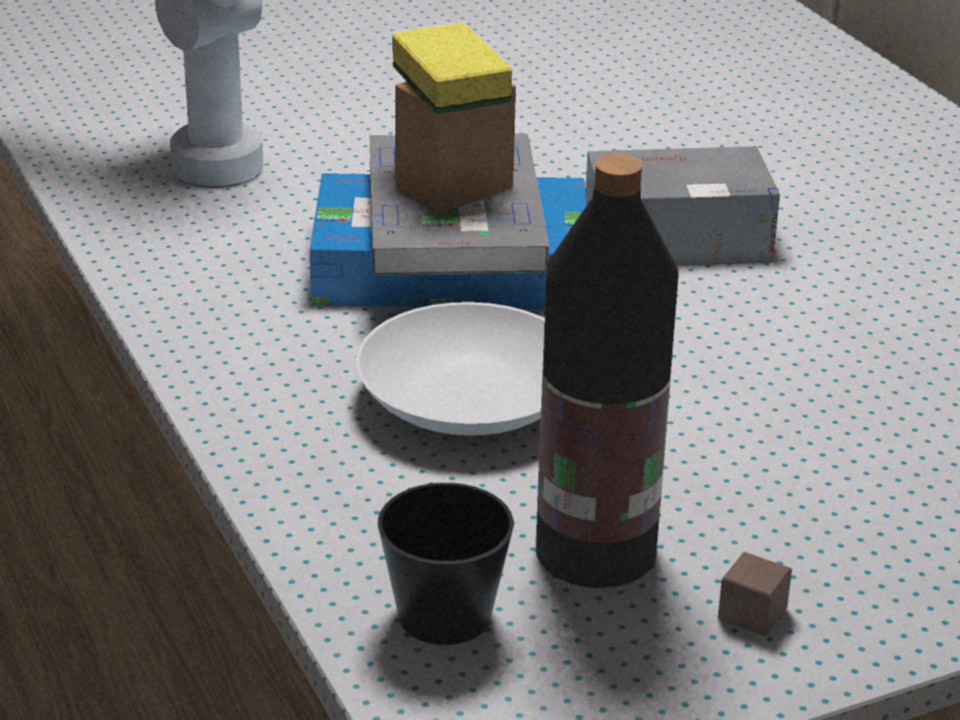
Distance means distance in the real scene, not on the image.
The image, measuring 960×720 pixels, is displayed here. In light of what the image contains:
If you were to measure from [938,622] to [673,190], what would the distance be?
0.535 meters

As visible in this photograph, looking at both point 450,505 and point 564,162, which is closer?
point 450,505

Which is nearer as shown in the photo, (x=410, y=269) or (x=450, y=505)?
(x=450, y=505)

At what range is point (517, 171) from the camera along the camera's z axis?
1.810m

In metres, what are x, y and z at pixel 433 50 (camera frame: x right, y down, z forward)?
(-0.039, -0.259, 1.711)

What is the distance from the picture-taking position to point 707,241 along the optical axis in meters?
1.824

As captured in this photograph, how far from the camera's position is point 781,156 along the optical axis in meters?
2.026

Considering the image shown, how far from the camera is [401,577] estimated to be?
135.7 cm

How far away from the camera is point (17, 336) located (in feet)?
11.514

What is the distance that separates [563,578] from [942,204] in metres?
0.698

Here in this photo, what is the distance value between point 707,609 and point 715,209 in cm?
49.5

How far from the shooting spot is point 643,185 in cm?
181.5

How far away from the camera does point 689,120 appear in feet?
6.867

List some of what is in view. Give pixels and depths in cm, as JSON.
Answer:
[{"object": "box", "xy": [706, 202], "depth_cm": 180.3}, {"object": "sponge", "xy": [451, 68], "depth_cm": 168.0}]

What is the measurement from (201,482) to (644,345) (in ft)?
1.313

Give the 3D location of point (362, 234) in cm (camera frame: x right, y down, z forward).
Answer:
(-10.1, -10.8, 175.9)

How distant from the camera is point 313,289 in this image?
175.6cm

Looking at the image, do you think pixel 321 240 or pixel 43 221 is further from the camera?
pixel 43 221
